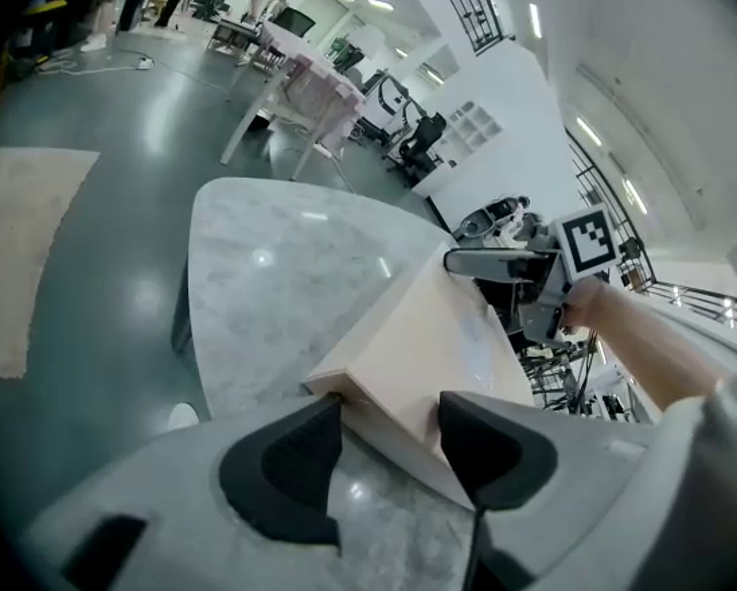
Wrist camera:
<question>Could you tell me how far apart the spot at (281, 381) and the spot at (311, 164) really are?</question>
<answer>193.2 cm</answer>
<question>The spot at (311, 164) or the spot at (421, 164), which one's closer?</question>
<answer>The spot at (311, 164)</answer>
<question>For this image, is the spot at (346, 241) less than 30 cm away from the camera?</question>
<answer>Yes</answer>
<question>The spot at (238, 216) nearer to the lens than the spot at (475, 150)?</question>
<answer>Yes</answer>
